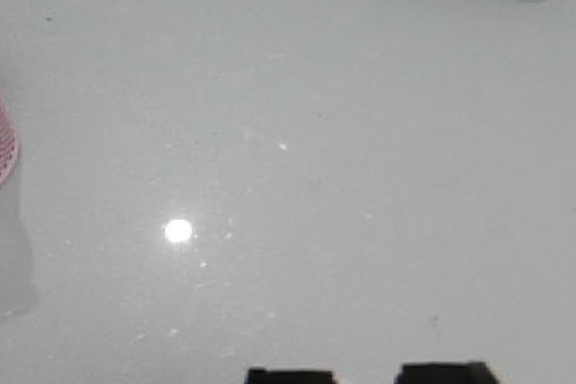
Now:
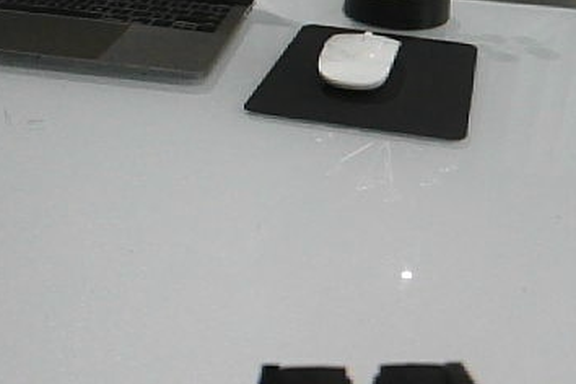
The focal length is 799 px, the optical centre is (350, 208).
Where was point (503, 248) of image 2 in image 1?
[567, 148]
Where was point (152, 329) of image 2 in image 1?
[221, 238]
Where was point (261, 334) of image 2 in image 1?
[322, 248]
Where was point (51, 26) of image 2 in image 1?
out of view
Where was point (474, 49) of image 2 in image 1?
out of view
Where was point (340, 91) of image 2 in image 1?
out of view
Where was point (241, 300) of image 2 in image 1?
[304, 206]
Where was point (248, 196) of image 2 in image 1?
[312, 66]
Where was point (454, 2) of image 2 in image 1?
out of view
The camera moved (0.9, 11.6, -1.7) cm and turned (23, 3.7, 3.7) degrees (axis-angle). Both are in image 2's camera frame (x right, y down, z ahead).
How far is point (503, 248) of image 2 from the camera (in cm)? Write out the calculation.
Match in image 1: (567, 148)
Lens distortion: small
With the camera's turn undone = (567, 148) rotated by (-23, -3.7, -3.7) degrees = (527, 464)
Parallax in y = 464 − 248 = 216 px
Pixels from centre = 464 − 208 = 256 px
Depth = (focal length × move down − pixels from centre × move ahead) / parallax = (799 × 11.6 − 256 × (-1.7)) / 216 = (9268.4 − (-435.2)) / 216 = 9703.6 / 216 = 44.9 cm
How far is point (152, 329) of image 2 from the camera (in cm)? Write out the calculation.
Match in image 1: (221, 238)
Lens distortion: small
With the camera's turn undone = (221, 238) rotated by (-23, -3.7, -3.7) degrees = (164, 598)
Parallax in y = 598 − 329 = 269 px
Pixels from centre = 598 − 208 = 390 px
Depth = (focal length × move down − pixels from centre × move ahead) / parallax = (799 × 11.6 − 390 × (-1.7)) / 269 = (9268.4 − (-663)) / 269 = 9931.4 / 269 = 36.9 cm
